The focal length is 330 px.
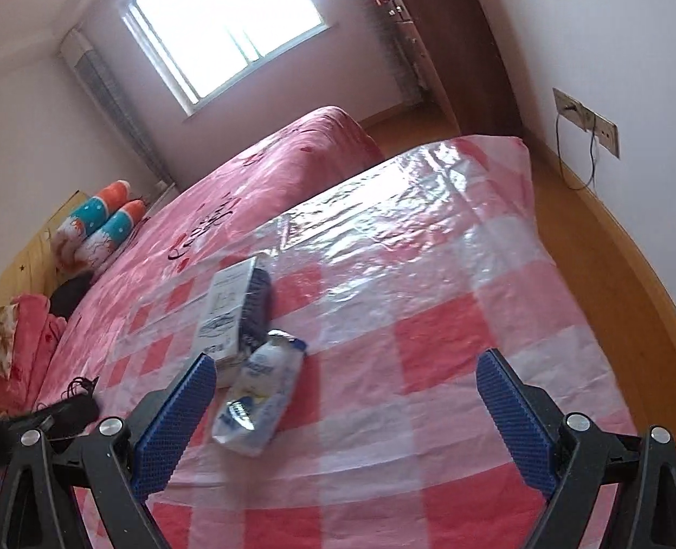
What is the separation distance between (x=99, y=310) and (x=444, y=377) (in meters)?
1.480

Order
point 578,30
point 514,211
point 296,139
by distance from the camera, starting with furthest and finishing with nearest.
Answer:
point 296,139, point 578,30, point 514,211

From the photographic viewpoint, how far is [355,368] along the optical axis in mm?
210

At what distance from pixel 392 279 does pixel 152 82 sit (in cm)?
309.7

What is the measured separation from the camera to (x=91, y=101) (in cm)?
225.1

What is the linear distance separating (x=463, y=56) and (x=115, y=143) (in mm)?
3027

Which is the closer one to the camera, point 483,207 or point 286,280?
point 483,207

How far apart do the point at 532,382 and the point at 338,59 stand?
2.548 meters

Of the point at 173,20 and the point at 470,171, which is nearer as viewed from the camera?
the point at 470,171

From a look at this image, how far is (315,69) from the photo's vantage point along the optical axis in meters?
2.164

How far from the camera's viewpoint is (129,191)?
2046 mm

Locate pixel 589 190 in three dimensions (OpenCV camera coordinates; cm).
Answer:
(80.0, -26.2, 81.8)

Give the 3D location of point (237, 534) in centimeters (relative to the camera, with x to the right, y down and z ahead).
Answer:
(-6.5, 16.4, 15.6)

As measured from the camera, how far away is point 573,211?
851 mm

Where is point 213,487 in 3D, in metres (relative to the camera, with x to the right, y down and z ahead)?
(-0.090, 0.153, 0.192)

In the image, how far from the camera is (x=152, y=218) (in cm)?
200.1

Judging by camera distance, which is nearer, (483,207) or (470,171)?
(483,207)

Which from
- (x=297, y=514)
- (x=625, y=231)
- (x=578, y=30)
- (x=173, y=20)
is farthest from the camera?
(x=173, y=20)

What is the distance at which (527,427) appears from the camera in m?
0.070

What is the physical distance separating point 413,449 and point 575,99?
38.56 inches

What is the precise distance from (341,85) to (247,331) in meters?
2.454

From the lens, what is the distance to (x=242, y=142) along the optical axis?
102.01 inches

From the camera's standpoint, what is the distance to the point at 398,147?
1.859 metres
